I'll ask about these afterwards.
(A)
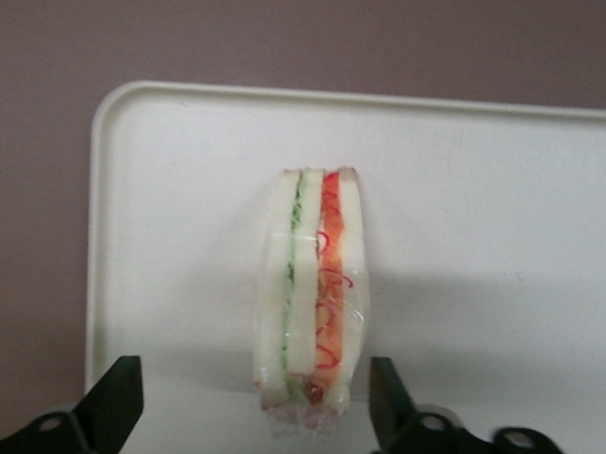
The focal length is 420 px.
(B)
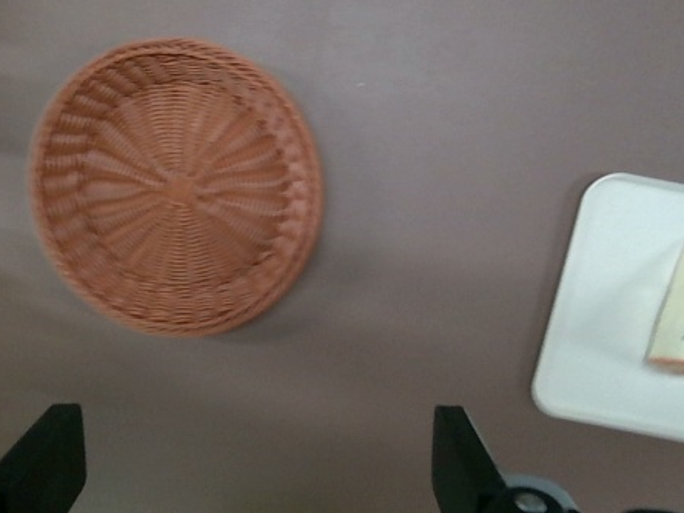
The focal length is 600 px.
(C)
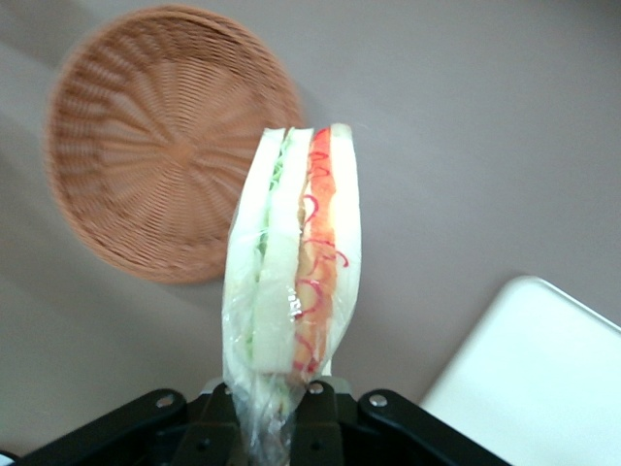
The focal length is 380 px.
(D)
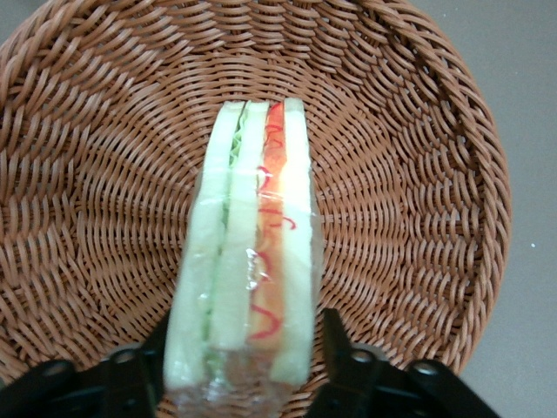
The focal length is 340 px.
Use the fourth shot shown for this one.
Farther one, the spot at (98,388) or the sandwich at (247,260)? the sandwich at (247,260)
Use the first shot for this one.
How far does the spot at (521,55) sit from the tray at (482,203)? around 9.5 centimetres
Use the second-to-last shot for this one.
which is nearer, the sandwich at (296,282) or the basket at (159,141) the sandwich
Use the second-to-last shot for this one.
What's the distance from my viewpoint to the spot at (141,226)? around 45.6 centimetres
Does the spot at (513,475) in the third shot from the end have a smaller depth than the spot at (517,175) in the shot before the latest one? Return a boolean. false
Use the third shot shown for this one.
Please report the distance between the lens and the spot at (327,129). around 17.0 centimetres
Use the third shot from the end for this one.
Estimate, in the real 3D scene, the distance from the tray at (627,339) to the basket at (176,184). around 50.3 centimetres
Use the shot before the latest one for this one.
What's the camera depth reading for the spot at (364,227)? around 44.7 centimetres
